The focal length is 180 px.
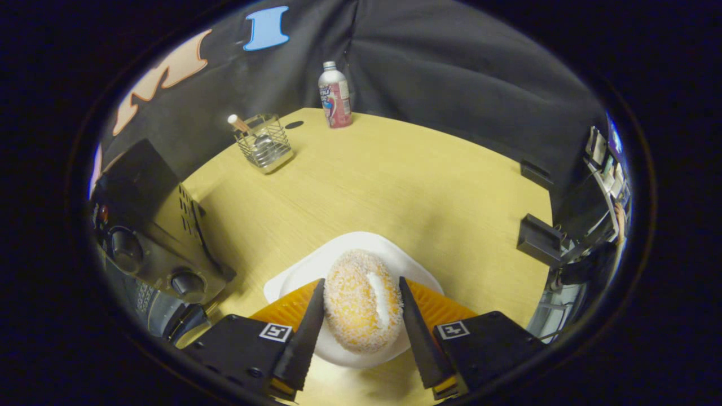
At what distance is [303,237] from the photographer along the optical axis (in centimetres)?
20.4

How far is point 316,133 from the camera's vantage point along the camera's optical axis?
37.0cm

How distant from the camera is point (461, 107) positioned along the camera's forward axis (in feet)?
1.472

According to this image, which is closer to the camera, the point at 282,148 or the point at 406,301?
the point at 406,301

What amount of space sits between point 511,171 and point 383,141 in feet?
0.870

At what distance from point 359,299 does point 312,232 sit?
0.127 metres

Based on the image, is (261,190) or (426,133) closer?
(261,190)

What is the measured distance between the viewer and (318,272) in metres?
0.164

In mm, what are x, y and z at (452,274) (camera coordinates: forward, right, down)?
(167, 92, 77)

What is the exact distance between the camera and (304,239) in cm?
20.2

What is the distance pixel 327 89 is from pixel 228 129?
1.168 ft

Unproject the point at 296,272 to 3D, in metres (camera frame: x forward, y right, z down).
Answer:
(0.163, -0.067, 0.069)

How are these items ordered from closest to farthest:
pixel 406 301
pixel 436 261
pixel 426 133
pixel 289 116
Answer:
1. pixel 406 301
2. pixel 436 261
3. pixel 426 133
4. pixel 289 116

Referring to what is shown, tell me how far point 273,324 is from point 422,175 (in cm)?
26.5

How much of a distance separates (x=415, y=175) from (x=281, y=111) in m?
0.560

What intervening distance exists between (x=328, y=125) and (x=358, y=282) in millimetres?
401

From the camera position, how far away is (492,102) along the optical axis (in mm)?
352

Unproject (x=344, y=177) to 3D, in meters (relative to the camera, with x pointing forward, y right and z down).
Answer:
(0.265, -0.030, -0.055)

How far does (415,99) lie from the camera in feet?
1.745

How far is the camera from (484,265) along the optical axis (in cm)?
16.9

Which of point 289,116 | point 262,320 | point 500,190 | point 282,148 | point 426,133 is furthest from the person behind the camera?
point 289,116

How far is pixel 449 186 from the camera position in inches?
9.64
